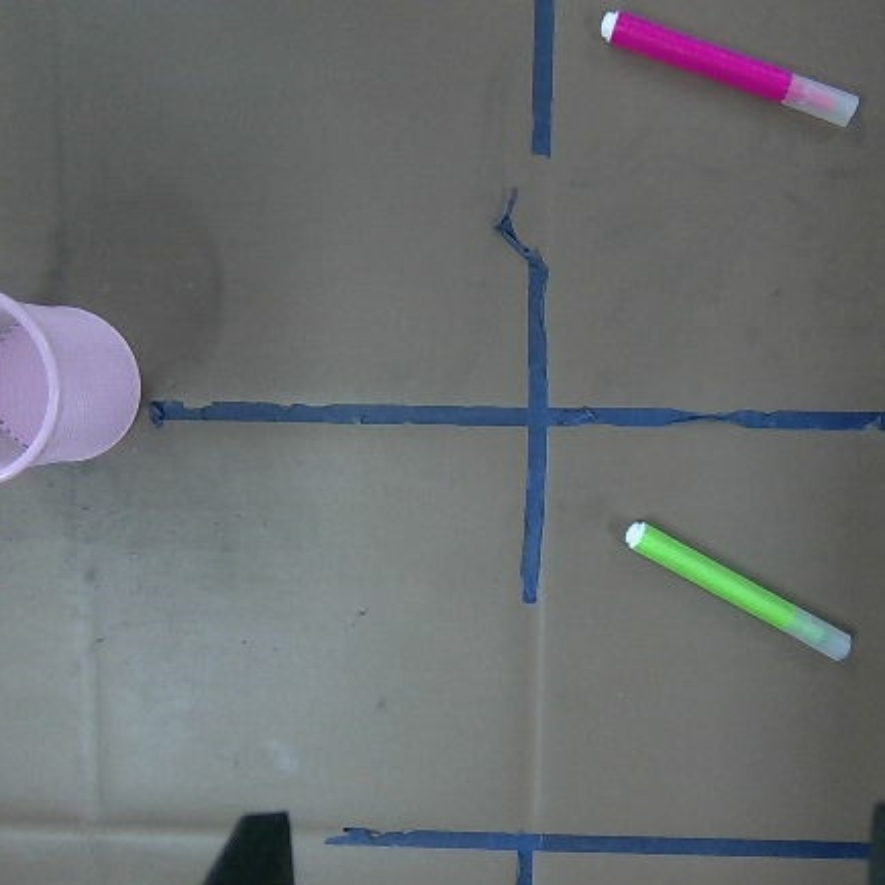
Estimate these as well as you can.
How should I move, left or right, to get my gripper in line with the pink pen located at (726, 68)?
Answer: Easy: right.
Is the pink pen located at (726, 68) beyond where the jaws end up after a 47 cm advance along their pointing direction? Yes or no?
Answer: no
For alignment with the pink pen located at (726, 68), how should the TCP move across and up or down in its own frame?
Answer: Move the gripper 9.7 cm to the right and 23.9 cm up.
